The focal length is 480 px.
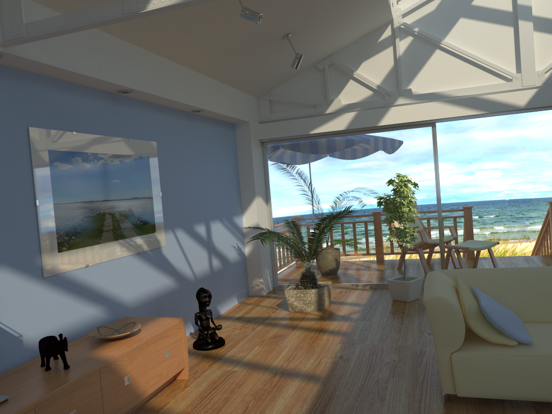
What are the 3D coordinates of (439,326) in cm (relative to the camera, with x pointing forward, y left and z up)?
(278, -95, -70)

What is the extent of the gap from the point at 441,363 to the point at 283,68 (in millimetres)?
3957

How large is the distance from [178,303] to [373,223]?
8.88ft

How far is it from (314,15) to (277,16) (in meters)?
0.50

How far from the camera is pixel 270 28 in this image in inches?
178

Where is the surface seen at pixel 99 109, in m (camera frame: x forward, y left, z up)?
(3.59, 1.33, 0.73)

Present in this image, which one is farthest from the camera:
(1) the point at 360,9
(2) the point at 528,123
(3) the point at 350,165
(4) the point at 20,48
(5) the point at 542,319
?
(2) the point at 528,123

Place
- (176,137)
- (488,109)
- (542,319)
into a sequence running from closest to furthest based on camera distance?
1. (542,319)
2. (176,137)
3. (488,109)

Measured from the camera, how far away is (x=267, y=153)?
6.38 metres

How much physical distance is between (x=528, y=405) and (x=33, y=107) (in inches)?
136

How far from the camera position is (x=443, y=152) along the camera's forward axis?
1180 cm

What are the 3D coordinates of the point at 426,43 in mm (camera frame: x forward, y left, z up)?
(5646, -1773, 1926)

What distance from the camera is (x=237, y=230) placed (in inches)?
233

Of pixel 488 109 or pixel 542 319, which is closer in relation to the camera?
pixel 542 319

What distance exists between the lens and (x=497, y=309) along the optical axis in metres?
2.85

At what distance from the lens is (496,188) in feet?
37.8

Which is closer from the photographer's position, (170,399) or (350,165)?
(170,399)

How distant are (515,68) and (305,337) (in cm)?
381

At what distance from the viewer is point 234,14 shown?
3963mm

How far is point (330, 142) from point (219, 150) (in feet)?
4.81

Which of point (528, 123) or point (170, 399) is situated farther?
point (528, 123)

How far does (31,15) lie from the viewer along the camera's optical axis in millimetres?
2771

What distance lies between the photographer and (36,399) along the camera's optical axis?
2237 mm
